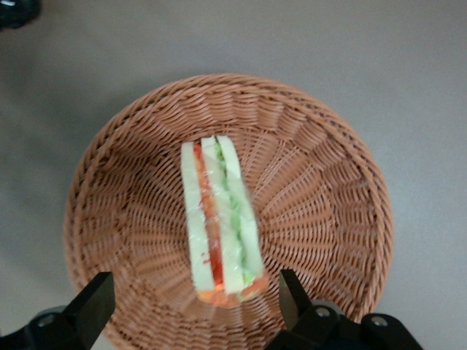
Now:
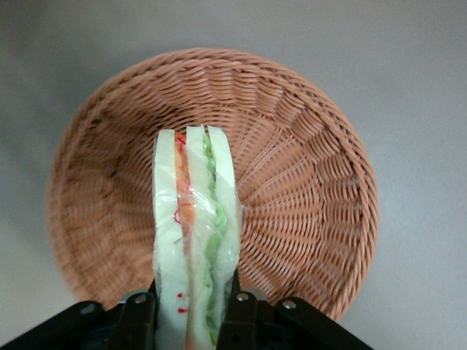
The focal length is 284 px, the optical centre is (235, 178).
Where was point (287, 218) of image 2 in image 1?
[302, 227]
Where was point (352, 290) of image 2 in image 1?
[377, 290]
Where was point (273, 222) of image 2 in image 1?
[288, 232]
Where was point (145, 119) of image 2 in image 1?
[150, 149]
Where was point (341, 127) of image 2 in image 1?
[344, 134]
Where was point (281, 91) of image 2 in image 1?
[281, 107]
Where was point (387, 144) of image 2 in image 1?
[388, 143]
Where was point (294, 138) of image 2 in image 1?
[298, 148]
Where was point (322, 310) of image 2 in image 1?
[349, 313]
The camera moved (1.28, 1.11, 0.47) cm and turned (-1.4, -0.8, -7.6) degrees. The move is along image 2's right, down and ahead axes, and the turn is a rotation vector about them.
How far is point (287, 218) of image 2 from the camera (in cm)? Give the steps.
Match in image 1: (302, 227)
Lens distortion: small
Corrected for the turn = (302, 227) rotated by (1.4, 0.8, 7.6) degrees = (299, 229)
Disparity in x = 299 - 287 = 12 px
Pixels from centre = 299 - 235 = 64 px
Depth = (focal length × move right - pixels from centre × move ahead) / disparity = (284 × 1.28 - 64 × 0.47) / 12 = (363.52 - 30.08) / 12 = 333.44 / 12 = 27.8 cm
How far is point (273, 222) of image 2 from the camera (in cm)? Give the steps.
Match in image 1: (288, 232)
Lens distortion: small
Corrected for the turn = (288, 232) rotated by (1.4, 0.8, 7.6) degrees = (285, 232)
Disparity in x = 285 - 273 = 12 px
Pixels from centre = 285 - 235 = 50 px
Depth = (focal length × move right - pixels from centre × move ahead) / disparity = (284 × 1.28 - 50 × 0.47) / 12 = (363.52 - 23.5) / 12 = 340.02 / 12 = 28.3 cm
